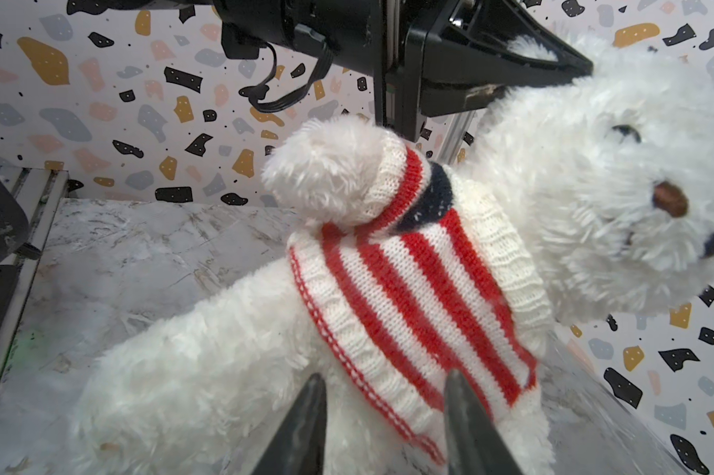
<question>whats the distance to the red-and-white striped sweater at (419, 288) from the gripper fingers
(A) 7.3 in
(B) 3.9 in
(C) 2.1 in</question>
<answer>(C)</answer>
<question>whats the distance to the teddy bear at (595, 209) from the gripper fingers
(A) 3.7 in
(B) 1.9 in</question>
<answer>(A)</answer>
